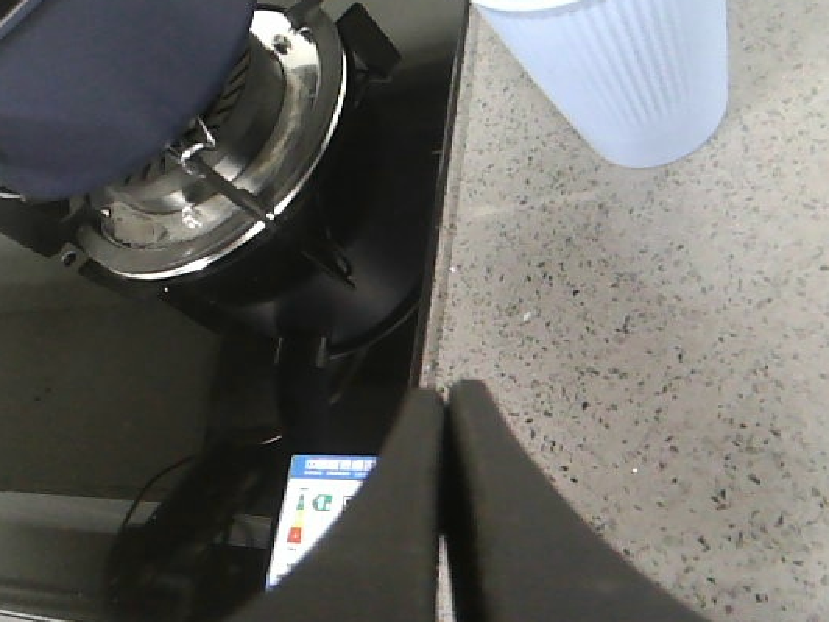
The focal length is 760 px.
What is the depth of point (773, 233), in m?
0.262
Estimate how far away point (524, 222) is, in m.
0.310
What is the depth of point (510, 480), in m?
0.085
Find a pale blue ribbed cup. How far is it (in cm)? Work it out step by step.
Pixel: (639, 86)
Opposite edges: (488, 22), (725, 22)
Size in pixels = 725 - 488 = 237 px
Physical size: about 7.8 cm
Depth = focal length * physical size / size in pixels = 760 * 7.8 / 237 = 25.0 cm
